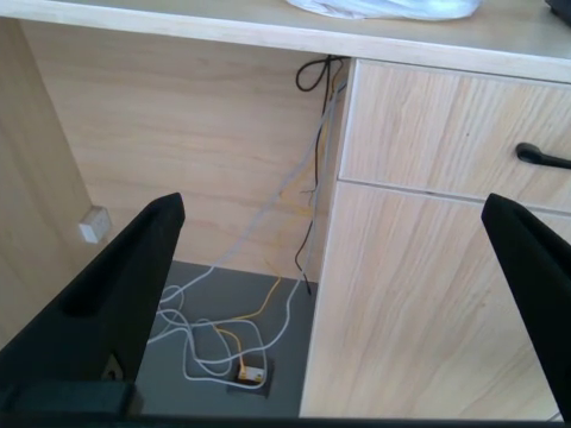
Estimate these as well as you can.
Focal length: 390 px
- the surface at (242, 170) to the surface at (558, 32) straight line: 0.793 metres
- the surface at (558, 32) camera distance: 0.347 metres
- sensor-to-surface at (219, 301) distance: 1.232 metres
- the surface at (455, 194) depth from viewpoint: 0.401 metres
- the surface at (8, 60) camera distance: 0.893 metres
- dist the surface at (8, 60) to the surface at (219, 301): 0.800 metres
